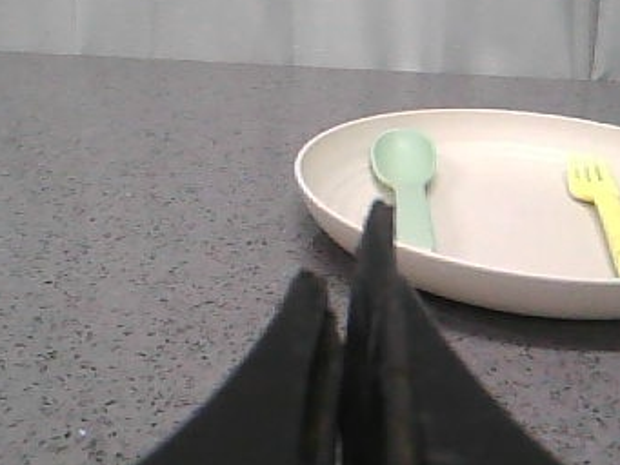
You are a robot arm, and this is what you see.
How far would I have to move to get from point (x=357, y=431) to point (x=428, y=9) in a straight line in mm?
Answer: 672 mm
Depth reading at point (x=286, y=427) in mm?
Answer: 83 mm
How far away does point (x=93, y=184) sit from the point where this was shot in mm?
Answer: 479 mm
Quick one: point (x=428, y=238) nearer the lens than point (x=562, y=133)?
Answer: Yes
Range to point (x=428, y=9) in mm?
Answer: 738 mm
